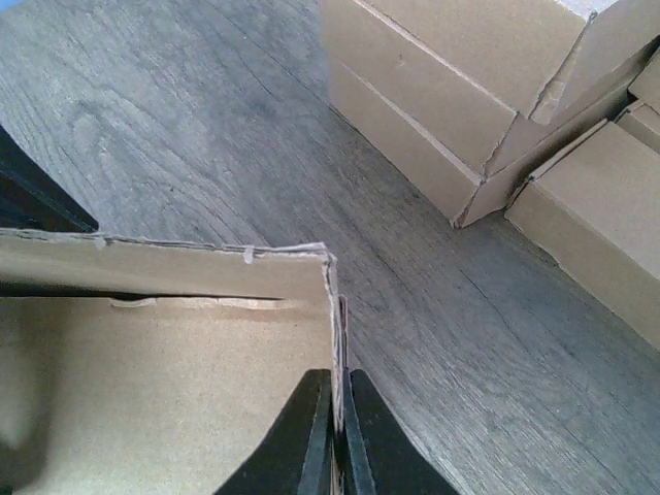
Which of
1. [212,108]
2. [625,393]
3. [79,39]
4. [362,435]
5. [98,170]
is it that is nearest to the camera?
[362,435]

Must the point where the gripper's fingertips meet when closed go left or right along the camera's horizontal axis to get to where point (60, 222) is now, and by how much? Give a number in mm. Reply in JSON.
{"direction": "left", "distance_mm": 83}

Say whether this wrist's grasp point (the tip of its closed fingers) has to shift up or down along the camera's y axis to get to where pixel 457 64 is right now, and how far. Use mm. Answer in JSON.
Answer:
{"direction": "up", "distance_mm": 145}

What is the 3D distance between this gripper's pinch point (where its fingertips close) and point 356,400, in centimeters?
2.0

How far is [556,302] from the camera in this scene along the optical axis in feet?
1.004

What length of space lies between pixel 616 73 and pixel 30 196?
0.359 metres

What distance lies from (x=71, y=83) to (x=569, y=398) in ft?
1.783

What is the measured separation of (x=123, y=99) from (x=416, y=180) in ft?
1.017

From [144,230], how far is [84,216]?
0.760ft

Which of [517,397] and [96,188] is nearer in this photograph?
[517,397]

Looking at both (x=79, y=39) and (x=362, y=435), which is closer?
(x=362, y=435)

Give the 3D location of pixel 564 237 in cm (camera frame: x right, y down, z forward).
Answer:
(17.7, -0.7, 29.9)

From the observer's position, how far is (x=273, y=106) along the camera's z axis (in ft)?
1.319

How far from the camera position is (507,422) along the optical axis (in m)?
0.270

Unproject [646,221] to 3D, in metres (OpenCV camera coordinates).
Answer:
(0.221, -0.018, 0.276)

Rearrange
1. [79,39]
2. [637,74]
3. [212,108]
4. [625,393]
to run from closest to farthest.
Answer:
[625,393], [637,74], [212,108], [79,39]

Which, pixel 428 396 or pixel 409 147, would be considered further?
pixel 409 147

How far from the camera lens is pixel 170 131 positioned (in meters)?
0.391

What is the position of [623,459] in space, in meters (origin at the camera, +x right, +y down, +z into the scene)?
(0.192, 0.138, 0.259)

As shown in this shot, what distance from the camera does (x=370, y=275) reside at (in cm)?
32.0

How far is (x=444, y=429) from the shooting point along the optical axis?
269 mm

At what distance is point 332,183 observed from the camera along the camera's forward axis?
0.360 metres

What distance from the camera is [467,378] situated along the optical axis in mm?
283

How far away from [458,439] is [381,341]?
82mm

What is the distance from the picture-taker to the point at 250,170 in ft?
1.208

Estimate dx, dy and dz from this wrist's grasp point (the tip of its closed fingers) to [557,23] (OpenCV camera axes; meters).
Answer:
(0.103, -0.136, 0.086)

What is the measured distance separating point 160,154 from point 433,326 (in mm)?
291
